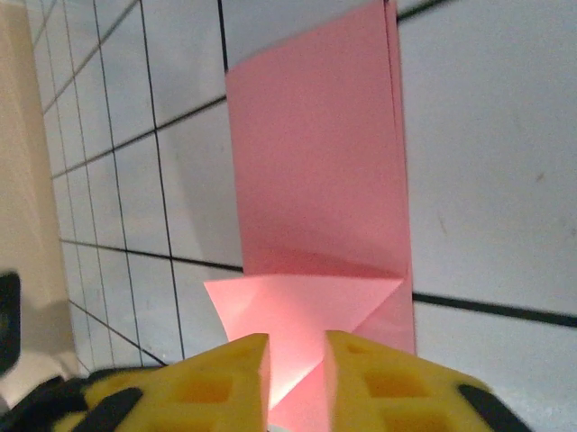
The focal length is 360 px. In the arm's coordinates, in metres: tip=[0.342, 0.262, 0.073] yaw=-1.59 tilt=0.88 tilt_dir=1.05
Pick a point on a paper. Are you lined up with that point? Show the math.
Paper: pixel (315, 108)
Going straight down, the gripper lands at: (411, 299)
Error right in the image ≈ -0.043 m
Error up in the image ≈ 0.077 m
Image right, in the arm's axes = (cos(yaw), sin(yaw)) = (cos(-1.59), sin(-1.59)) = (-0.019, -1.000)
Image up, in the arm's axes = (-sin(yaw), cos(yaw)) = (1.000, -0.019)
Move = error right · image right + error up · image up = -0.043 · (-0.019, -1.000) + 0.077 · (1.000, -0.019) = (0.078, 0.042) m
Goal = tip + move = (0.342, 0.262) + (0.078, 0.042) = (0.420, 0.304) m
Length of the move = √(0.078² + 0.042²) = 0.089 m
Lined up (within 0.02 m)? 0.089 ≥ 0.02, so no
